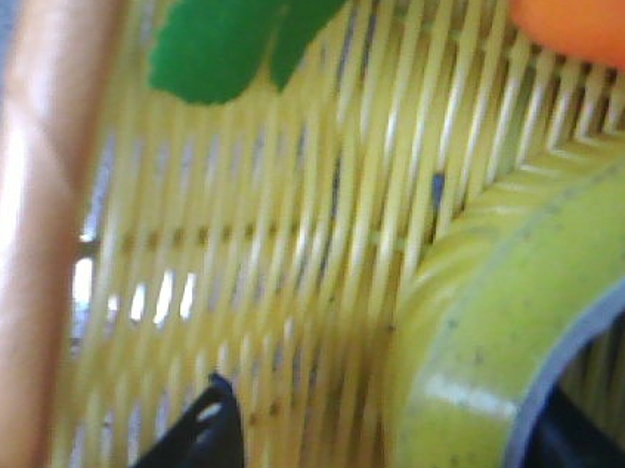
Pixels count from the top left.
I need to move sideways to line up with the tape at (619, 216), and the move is 33 mm to the right.
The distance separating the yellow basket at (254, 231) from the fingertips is 42 mm.
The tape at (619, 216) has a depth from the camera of 97 mm.
